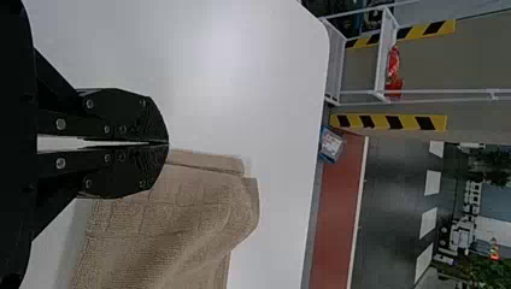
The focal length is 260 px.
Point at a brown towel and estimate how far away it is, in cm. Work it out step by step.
Location: (165, 233)
Edge pixels: (89, 219), (258, 219)
Apparent size = 258 - 89 = 169 px
True size ≈ 17.7 cm
Distance = focal length · true size / apparent size = 260 · 17.7 / 169 = 27.2 cm
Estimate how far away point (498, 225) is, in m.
9.910
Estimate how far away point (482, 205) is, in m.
10.354
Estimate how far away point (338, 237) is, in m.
2.536
